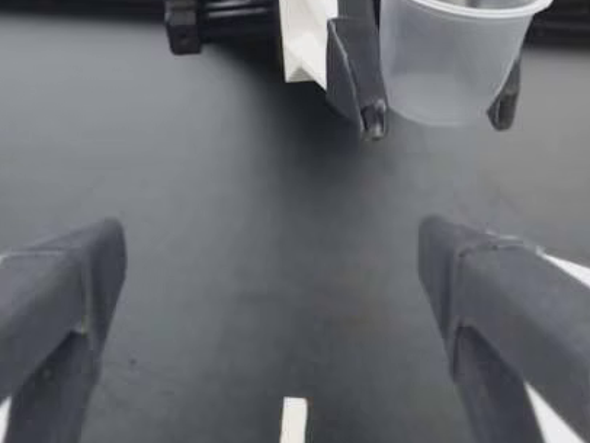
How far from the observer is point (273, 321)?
0.393m

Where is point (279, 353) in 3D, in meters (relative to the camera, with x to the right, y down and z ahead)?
(-0.006, 0.054, 0.379)

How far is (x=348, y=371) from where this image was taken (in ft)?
1.221

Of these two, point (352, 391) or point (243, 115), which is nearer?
point (352, 391)

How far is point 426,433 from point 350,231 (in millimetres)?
120

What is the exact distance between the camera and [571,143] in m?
0.506

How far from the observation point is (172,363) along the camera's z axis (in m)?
0.373

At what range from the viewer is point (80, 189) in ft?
1.511

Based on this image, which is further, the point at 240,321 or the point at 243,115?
the point at 243,115

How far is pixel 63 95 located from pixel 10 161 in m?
0.067

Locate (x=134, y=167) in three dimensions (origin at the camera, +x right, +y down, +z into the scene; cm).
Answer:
(-8.2, -2.8, 47.5)

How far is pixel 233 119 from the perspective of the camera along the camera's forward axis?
51.5 centimetres

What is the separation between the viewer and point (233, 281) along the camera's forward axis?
412 millimetres

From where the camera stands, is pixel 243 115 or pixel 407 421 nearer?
pixel 407 421

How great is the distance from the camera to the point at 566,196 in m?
0.468

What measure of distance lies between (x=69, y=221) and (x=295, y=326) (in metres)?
0.126

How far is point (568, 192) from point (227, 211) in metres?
0.173

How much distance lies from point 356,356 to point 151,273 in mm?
101

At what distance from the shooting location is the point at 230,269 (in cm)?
41.8

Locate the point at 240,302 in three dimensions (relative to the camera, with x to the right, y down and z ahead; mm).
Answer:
(-23, 35, 401)

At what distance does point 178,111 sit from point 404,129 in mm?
127
